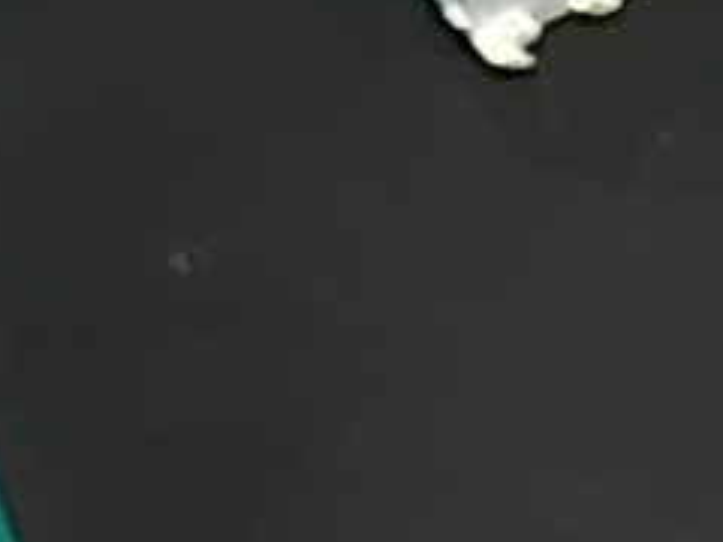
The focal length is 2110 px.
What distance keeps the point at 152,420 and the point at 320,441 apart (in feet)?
0.117

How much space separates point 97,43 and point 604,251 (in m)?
0.132

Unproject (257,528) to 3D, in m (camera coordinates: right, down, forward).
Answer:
(-0.021, 0.053, 0.438)

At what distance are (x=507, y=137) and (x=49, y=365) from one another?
0.368 ft

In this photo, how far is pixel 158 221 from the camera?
0.476 m

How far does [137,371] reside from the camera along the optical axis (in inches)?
18.07

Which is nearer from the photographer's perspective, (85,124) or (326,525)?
(326,525)

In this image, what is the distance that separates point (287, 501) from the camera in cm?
44.2

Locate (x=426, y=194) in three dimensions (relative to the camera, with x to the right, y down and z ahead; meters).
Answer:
(0.015, -0.017, 0.473)

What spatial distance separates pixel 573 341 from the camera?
1.488 feet

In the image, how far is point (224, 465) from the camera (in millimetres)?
448

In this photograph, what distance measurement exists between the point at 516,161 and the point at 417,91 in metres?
0.029

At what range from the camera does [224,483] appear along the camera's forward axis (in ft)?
1.462

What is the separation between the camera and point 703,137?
18.60 inches

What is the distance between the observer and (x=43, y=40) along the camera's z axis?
0.516 metres

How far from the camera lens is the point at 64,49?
0.511m

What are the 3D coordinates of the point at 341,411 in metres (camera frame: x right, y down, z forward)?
(-0.004, 0.030, 0.453)

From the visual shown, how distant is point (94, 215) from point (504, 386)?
0.101 meters

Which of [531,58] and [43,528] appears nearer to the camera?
[43,528]

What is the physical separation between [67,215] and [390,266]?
7.4 centimetres
